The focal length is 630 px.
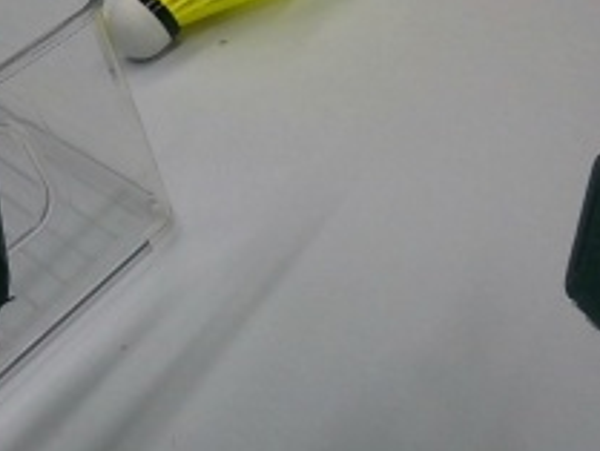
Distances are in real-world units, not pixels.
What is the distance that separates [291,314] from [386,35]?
5.38 inches

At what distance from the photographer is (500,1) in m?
0.262

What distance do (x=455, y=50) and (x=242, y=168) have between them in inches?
3.83

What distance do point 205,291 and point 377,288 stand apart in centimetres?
4.9

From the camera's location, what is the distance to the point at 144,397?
0.158m

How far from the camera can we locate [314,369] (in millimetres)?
160

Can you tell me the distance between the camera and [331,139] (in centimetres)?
21.6

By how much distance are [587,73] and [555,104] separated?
0.072 feet

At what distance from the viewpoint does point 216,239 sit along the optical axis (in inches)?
7.52

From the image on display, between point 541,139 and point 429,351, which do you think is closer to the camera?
point 429,351

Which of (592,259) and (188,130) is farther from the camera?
(188,130)

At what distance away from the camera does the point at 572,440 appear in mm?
143

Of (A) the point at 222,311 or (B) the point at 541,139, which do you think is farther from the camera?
(B) the point at 541,139

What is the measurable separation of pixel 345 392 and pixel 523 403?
4.1 centimetres

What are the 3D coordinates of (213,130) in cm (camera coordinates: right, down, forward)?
(-3.2, -3.5, 22.6)

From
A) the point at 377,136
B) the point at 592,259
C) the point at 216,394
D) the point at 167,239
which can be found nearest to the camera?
the point at 592,259

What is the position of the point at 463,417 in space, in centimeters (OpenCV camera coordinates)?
(3.7, 4.4, 14.8)

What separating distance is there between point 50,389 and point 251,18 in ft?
0.599

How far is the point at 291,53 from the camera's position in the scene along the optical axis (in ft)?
0.833

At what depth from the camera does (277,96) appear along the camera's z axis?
23.6 cm

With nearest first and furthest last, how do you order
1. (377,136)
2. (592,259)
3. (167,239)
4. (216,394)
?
(592,259) < (216,394) < (167,239) < (377,136)

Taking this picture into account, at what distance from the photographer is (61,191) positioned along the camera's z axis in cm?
15.0

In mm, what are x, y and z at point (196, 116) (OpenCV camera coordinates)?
(-40, -41, 233)
